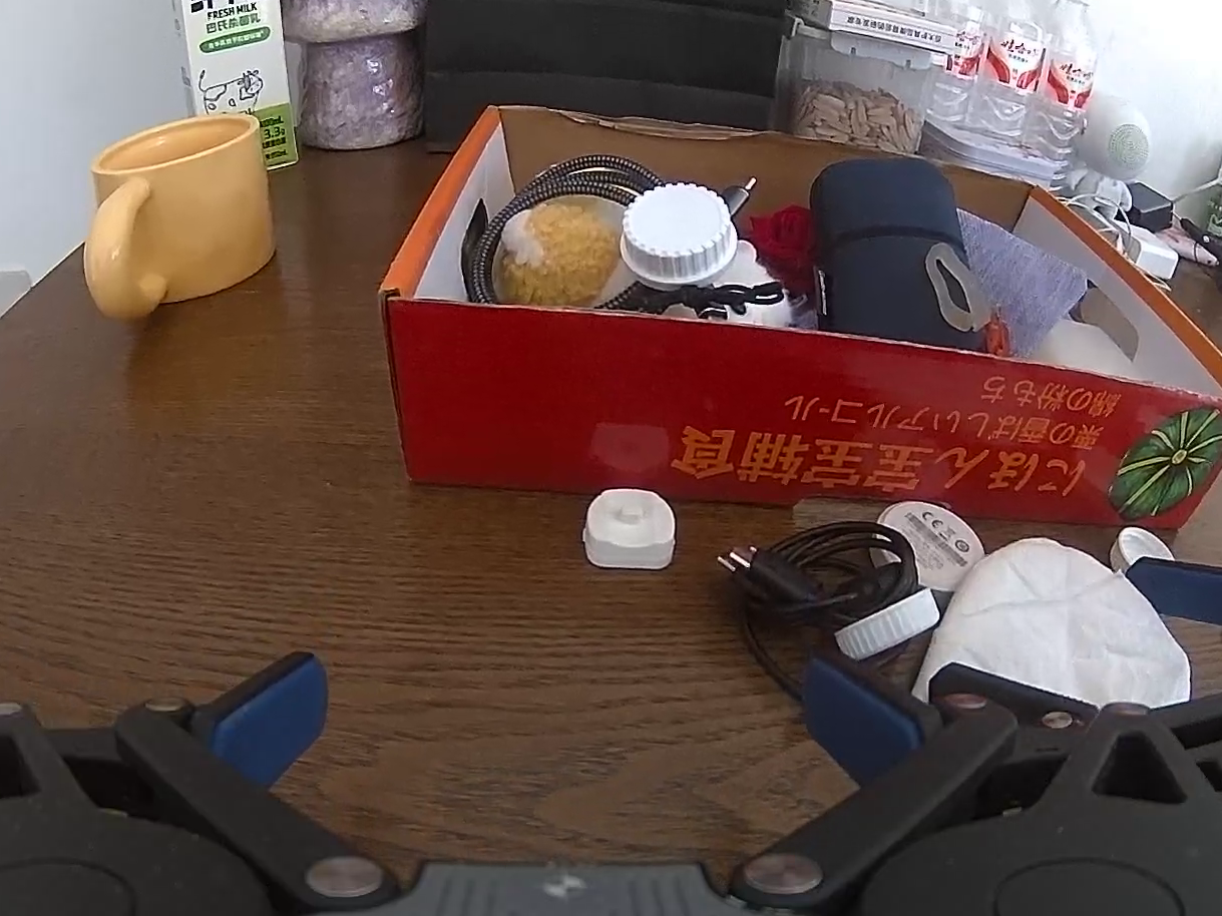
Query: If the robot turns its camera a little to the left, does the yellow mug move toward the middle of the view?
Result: yes
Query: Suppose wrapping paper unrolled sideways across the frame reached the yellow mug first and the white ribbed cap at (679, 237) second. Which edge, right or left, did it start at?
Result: left
